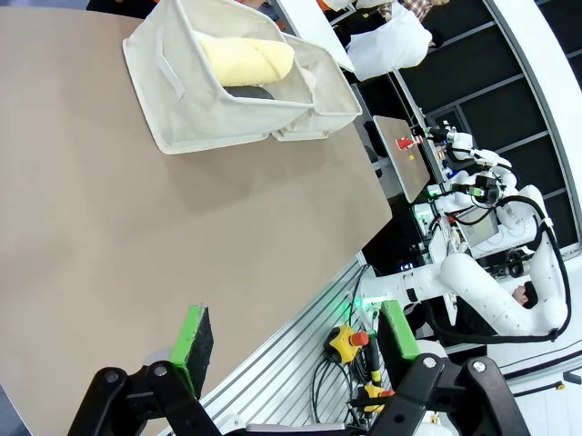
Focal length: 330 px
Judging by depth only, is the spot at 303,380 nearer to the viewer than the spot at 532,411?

yes

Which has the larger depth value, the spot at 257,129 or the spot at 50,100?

spot at 257,129

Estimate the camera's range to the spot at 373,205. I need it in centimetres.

103.2

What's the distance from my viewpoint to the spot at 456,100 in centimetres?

336.4

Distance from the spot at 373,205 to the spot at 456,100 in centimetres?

321.1

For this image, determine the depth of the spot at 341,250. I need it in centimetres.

75.8

